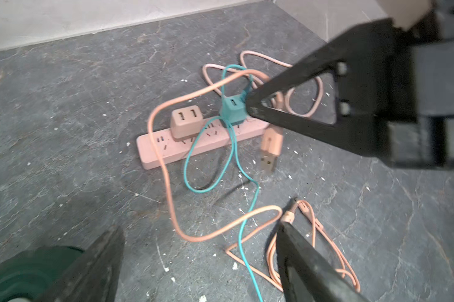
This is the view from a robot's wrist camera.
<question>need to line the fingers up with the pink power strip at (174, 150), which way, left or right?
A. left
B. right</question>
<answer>A</answer>
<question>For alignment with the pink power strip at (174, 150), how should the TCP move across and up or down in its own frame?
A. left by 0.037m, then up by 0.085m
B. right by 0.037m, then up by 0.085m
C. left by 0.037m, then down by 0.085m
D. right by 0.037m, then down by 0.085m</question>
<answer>C</answer>
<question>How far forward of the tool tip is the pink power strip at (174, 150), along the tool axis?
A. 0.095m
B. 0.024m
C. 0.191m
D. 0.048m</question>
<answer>C</answer>
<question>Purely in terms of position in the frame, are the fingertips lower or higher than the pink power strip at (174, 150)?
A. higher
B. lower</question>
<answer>B</answer>
